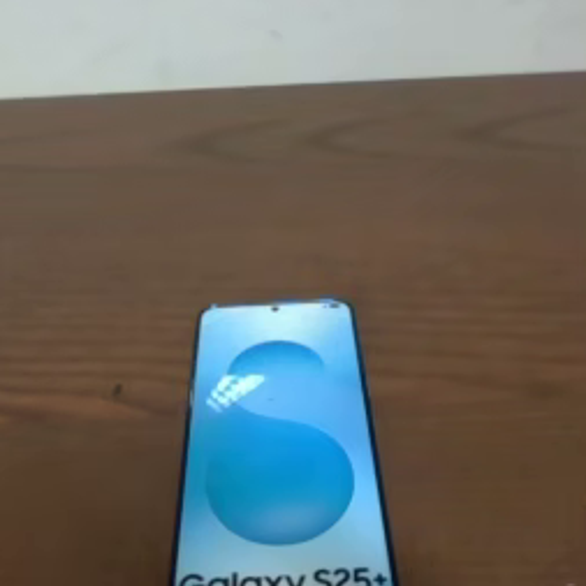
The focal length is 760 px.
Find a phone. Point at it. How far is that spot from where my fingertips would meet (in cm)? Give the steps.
Where the fingertips would meet: at (243, 472), depth ≈ 9.5 cm
Phone: at (283, 552), depth ≈ 25.4 cm
Ahead = object depth − fingertip depth = 25.4 − 9.5 = 15.9 cm
Right of the fingertips ≈ 1.2 cm
Down from the fingertips ≈ 8.3 cm
Straight-line distance = √(ahead² + right² + down²) = √(15.9² + 1.2² + 8.3²) = 18.0 cm
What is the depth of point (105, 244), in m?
0.43
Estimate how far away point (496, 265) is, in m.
0.40
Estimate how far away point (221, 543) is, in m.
0.26
